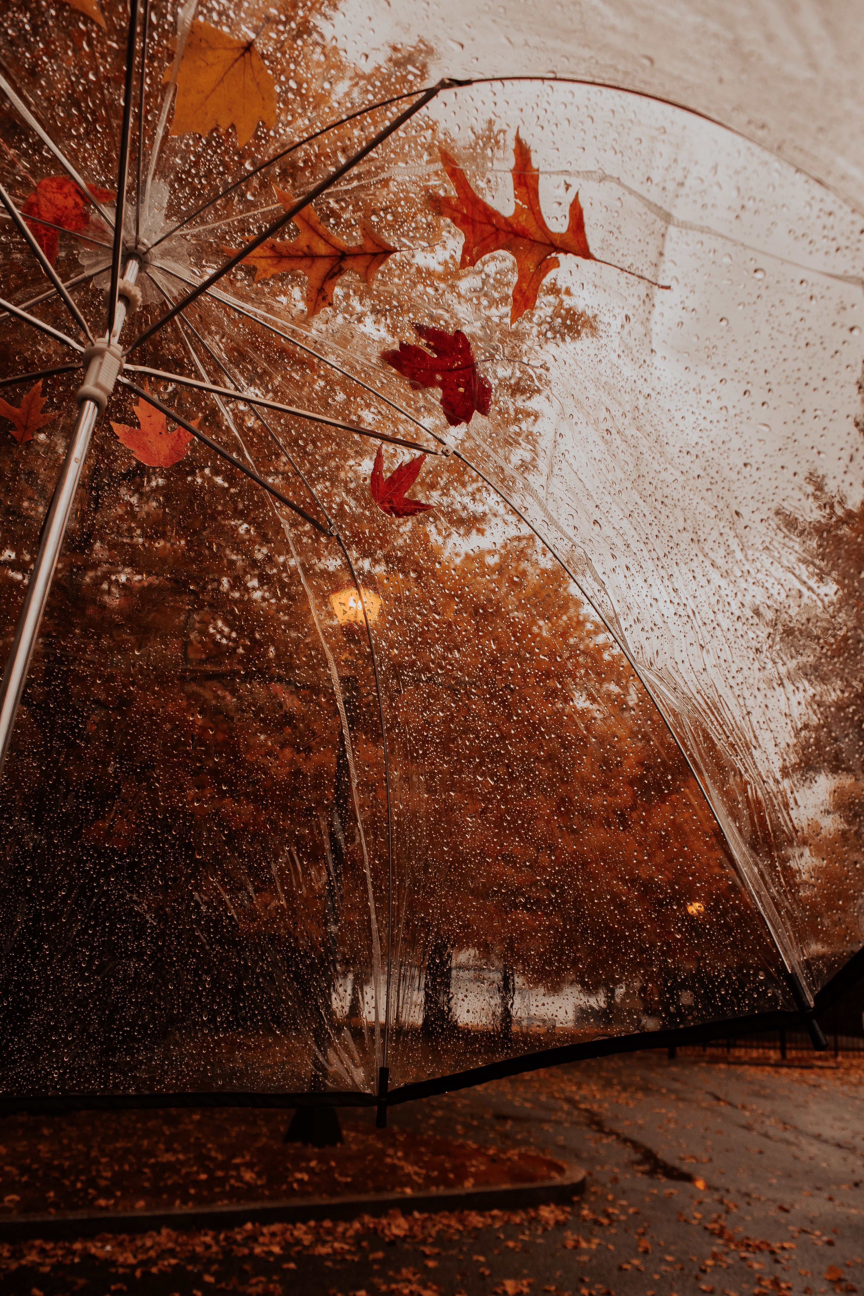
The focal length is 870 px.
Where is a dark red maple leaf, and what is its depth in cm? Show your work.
Position in the image: (444, 371)
Opposite edges: (401, 342), (488, 411)
Apparent size = sqrt((488 - 401)^2 + (411 - 342)^2) = 111 px
Actual size: about 6.0 cm
Depth = focal length * actual size / apparent size = 870 * 6.0 / 111 = 47.0 cm
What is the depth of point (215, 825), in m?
0.536
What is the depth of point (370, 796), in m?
0.541
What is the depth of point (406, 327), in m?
0.467
